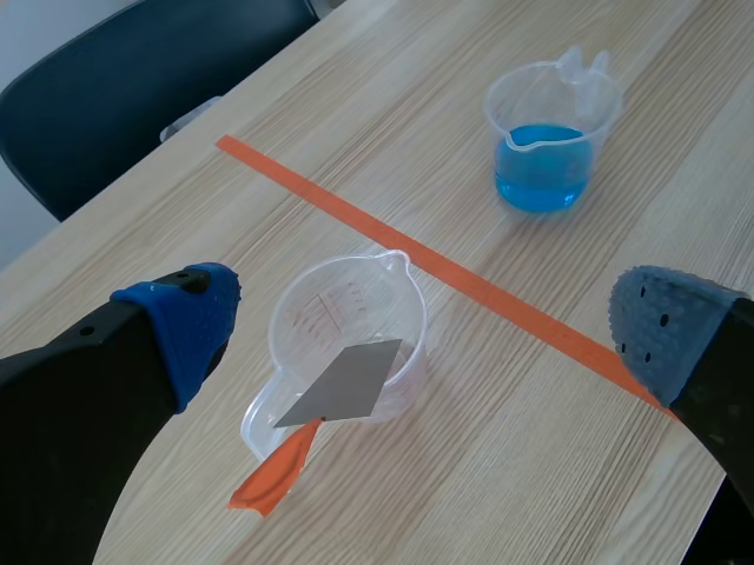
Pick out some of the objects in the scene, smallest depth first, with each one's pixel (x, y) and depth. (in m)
- gray metal plate: [351, 385], 0.242 m
- clear plastic measuring cup: [335, 305], 0.310 m
- orange tape strip: [583, 350], 0.318 m
- clear plastic measuring cup: [550, 121], 0.391 m
- dark blue chair: [90, 111], 0.556 m

